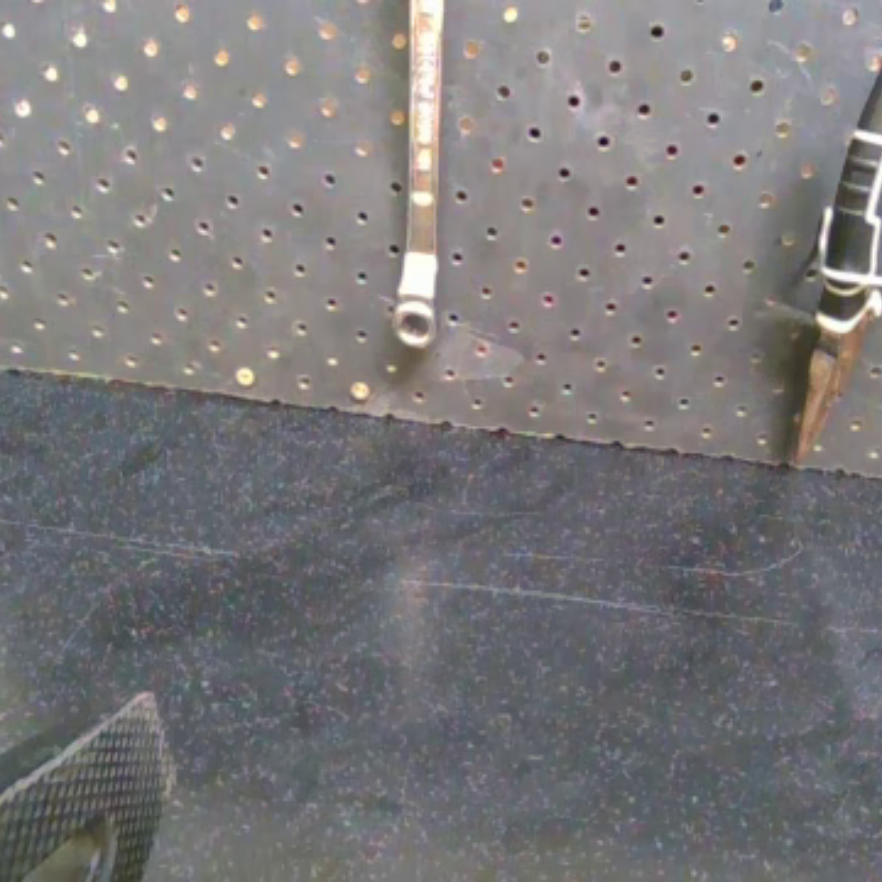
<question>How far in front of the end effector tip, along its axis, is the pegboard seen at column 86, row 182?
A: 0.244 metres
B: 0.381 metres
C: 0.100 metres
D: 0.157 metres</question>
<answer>A</answer>
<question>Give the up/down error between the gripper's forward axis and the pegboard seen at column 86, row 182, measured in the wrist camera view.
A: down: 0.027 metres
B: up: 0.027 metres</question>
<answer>B</answer>
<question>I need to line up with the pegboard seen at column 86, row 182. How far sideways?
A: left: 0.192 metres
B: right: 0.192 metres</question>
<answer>A</answer>
